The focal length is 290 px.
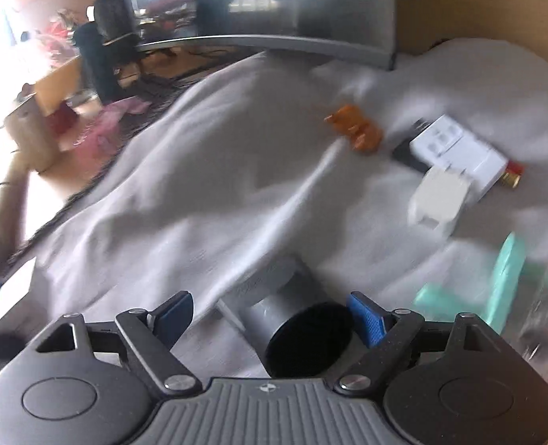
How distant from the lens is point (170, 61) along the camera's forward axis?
0.746 m

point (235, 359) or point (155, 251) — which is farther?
point (155, 251)

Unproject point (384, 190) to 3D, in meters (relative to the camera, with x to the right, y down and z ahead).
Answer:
(0.089, -0.026, 0.226)

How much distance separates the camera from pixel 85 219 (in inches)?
11.19

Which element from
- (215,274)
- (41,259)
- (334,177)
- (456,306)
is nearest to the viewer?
(456,306)

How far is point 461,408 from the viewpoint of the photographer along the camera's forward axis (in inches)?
1.61

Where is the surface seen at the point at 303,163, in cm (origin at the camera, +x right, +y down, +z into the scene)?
(2.7, -5.3, 26.4)

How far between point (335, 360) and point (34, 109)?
572 millimetres

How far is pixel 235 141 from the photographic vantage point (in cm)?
27.0

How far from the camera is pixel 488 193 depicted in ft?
0.668

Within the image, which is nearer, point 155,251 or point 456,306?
point 456,306

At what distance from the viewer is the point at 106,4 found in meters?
0.542

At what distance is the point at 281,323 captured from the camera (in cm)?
11.8

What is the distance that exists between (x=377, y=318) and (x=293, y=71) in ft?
1.001

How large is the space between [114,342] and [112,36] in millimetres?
864

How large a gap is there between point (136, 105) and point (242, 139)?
0.258m

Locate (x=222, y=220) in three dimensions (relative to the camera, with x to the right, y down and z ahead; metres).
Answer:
(-0.043, -0.002, 0.245)

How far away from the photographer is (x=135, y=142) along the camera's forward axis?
1.079 feet

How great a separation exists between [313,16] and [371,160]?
15.8cm

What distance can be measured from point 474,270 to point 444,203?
0.166 ft

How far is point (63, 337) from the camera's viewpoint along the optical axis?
0.066 m

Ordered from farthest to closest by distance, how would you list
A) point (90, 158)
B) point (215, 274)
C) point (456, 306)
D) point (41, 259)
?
point (90, 158)
point (41, 259)
point (215, 274)
point (456, 306)

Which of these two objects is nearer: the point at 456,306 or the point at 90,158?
the point at 456,306
